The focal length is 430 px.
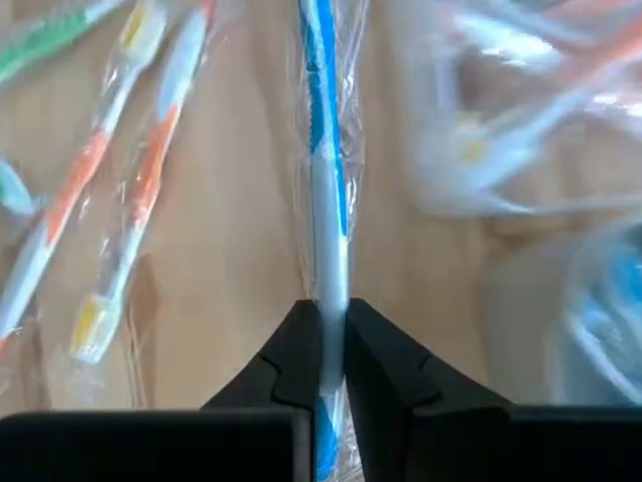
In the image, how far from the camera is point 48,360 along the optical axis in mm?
194

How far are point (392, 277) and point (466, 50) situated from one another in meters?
0.123

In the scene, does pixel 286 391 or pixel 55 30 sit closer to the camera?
pixel 286 391

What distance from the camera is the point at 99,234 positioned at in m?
0.200

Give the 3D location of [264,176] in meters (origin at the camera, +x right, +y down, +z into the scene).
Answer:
(-0.028, -0.032, 0.212)

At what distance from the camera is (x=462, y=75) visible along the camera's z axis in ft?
0.741

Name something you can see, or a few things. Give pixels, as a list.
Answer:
- blue toothbrush (320, 159)

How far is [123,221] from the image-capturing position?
20.1cm

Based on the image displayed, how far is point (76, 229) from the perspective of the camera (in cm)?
19.9

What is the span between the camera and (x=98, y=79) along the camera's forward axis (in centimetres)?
20.2

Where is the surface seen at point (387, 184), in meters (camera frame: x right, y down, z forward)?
(0.033, -0.028, 0.218)

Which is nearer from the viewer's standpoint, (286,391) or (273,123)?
(286,391)

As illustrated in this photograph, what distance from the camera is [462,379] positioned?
0.066 m

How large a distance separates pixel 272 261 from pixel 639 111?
206 millimetres

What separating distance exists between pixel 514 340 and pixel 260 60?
7.38 inches

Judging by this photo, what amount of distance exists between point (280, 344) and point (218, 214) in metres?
0.142

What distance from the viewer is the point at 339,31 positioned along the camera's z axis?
8.71 inches

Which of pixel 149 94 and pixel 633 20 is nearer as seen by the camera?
pixel 149 94
